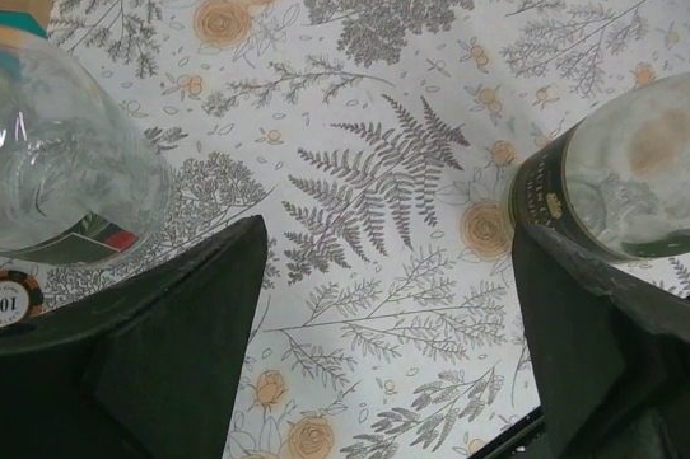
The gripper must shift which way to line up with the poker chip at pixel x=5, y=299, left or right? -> left
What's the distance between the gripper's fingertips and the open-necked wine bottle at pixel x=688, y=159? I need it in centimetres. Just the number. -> 13.7
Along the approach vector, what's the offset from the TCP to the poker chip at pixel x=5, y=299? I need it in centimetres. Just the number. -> 6.3
